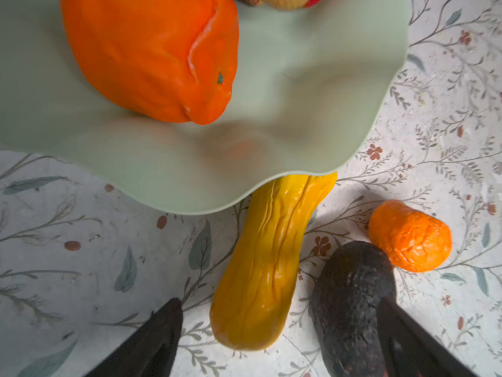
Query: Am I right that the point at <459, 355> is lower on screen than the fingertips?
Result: Yes
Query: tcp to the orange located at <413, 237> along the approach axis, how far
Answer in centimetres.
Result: 4.7 centimetres
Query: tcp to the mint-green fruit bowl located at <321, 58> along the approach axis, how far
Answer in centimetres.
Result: 11.1 centimetres
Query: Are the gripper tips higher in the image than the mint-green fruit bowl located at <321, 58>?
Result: No
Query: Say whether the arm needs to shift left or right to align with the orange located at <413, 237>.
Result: Right
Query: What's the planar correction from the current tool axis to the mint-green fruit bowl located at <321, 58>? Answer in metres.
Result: Right: 0.032 metres / up: 0.097 metres
